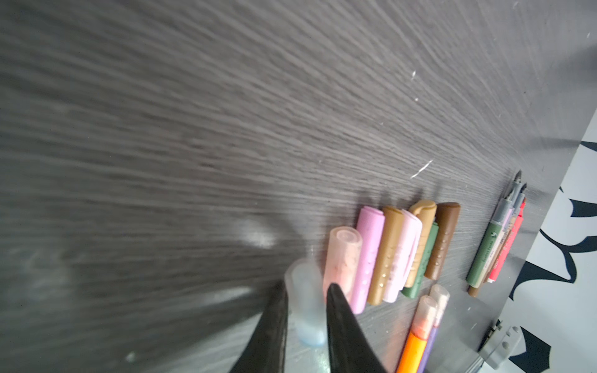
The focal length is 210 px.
| depth of the red pen | 0.290 metres |
| axial distance tip to the pale translucent pen cap @ (421, 327) | 0.056 metres |
| the pale translucent pen cap @ (421, 327) in-plane fingertip correction | Right by 0.112 metres / down by 0.121 metres |
| the red pen lateral displacement relative to the gripper | Right by 0.285 metres |
